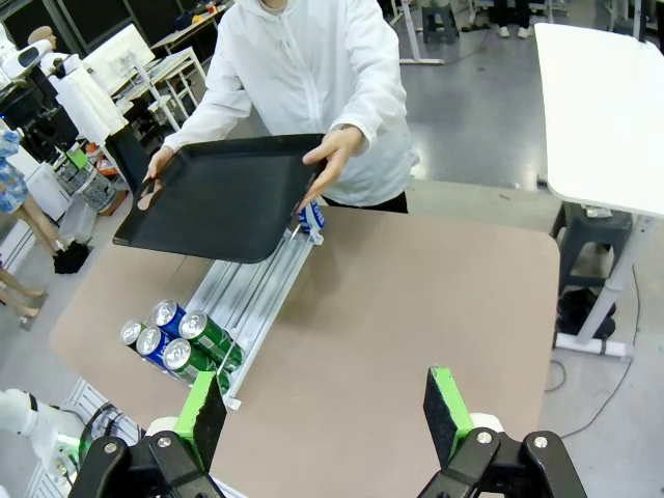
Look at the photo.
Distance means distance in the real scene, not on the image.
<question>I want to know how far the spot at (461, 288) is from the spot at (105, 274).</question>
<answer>36.8 inches</answer>
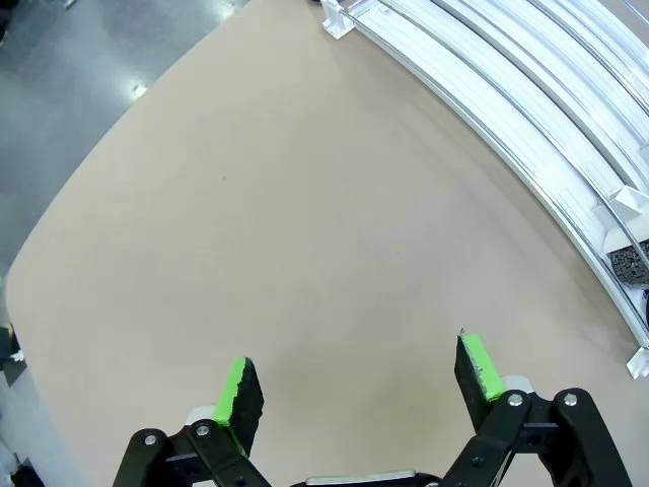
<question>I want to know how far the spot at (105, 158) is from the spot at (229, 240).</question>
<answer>6.7 inches</answer>
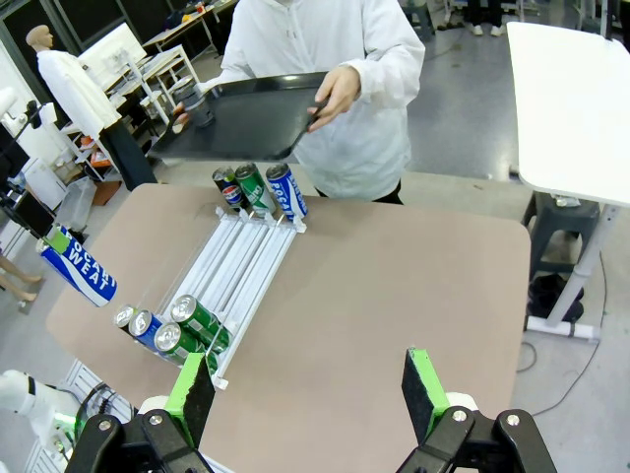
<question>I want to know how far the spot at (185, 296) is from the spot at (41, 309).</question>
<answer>110.2 inches</answer>
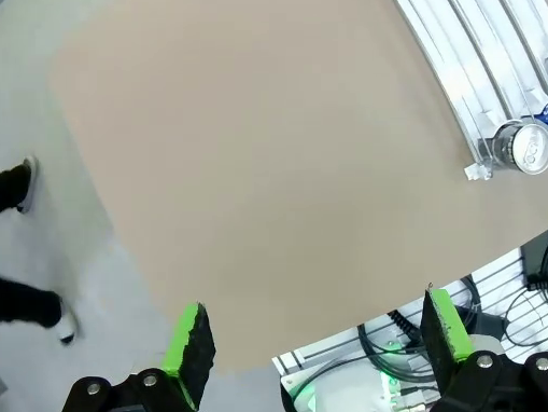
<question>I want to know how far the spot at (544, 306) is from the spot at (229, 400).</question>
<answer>54.6 inches</answer>
